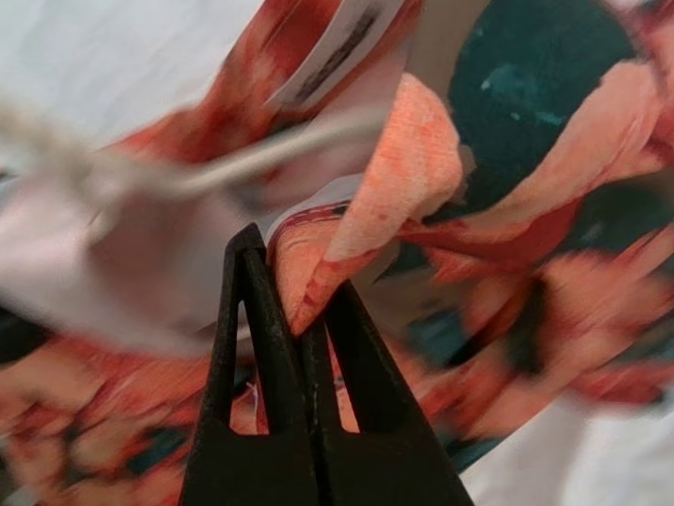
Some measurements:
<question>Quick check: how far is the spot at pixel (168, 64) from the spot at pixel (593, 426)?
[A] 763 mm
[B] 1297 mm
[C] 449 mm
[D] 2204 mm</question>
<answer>[C] 449 mm</answer>
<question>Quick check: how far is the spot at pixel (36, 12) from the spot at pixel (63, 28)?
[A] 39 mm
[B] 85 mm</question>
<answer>[A] 39 mm</answer>
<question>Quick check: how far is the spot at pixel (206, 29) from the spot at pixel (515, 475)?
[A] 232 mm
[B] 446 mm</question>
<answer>[B] 446 mm</answer>
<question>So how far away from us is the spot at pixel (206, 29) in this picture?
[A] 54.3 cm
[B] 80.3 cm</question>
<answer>[A] 54.3 cm</answer>
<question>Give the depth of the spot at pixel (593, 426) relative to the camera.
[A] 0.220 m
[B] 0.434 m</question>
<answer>[B] 0.434 m</answer>
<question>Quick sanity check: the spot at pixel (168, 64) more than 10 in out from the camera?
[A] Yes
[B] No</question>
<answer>[A] Yes</answer>
